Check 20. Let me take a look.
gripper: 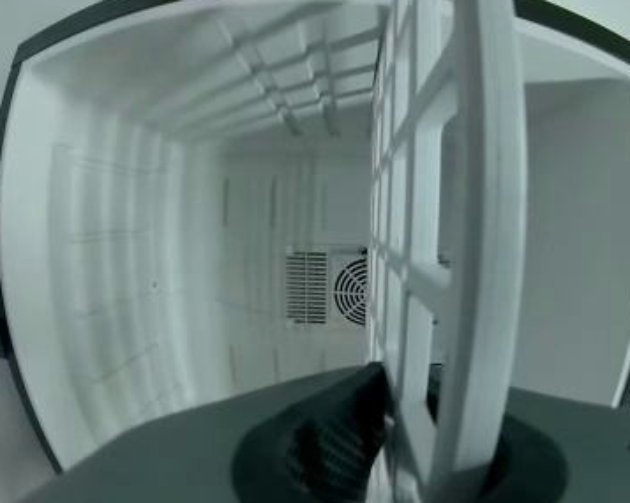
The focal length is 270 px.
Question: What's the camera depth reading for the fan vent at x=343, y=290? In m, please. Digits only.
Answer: 0.314

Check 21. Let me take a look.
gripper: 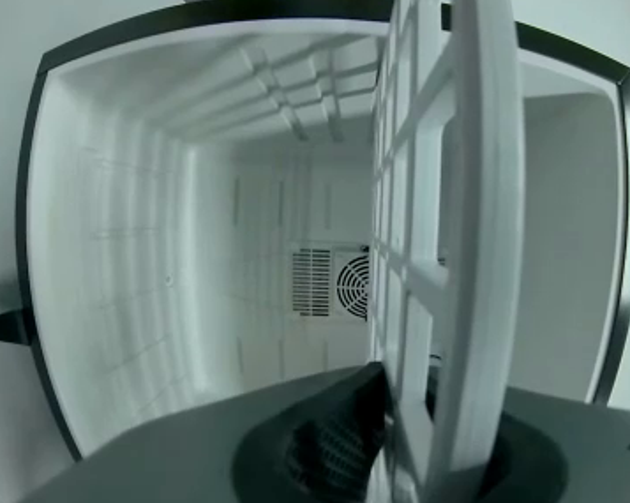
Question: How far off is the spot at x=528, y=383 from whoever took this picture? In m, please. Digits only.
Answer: 0.178

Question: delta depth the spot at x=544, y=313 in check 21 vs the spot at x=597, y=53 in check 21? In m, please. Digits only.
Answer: 0.082

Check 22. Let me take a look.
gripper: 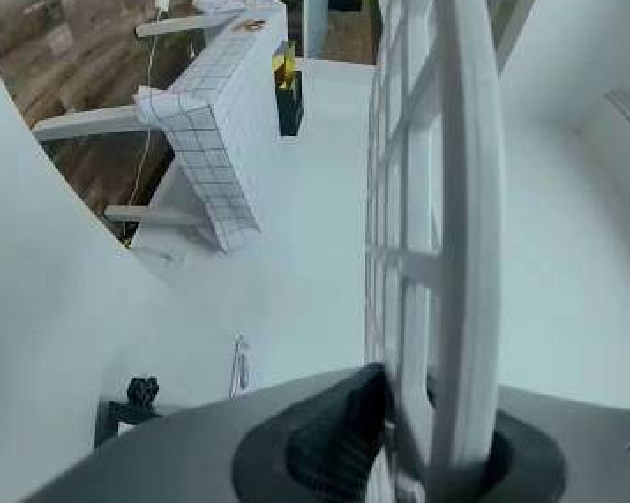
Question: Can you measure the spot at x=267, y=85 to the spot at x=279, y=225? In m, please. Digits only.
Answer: 0.540

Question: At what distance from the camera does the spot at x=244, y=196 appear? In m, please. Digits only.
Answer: 0.868

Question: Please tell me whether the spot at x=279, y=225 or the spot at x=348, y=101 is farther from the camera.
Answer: spot at x=348, y=101

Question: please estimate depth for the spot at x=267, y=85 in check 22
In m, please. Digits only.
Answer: 0.869

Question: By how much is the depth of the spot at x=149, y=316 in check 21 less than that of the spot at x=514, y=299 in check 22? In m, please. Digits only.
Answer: 0.586

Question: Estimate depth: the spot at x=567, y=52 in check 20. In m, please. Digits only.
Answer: 0.077

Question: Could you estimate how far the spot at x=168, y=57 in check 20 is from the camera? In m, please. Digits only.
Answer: 0.141

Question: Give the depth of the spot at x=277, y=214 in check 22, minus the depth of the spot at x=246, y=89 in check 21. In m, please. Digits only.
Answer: 0.970

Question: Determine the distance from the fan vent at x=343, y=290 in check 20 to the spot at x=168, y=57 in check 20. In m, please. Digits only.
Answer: 0.270

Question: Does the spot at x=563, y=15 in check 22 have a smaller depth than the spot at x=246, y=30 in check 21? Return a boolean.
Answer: False

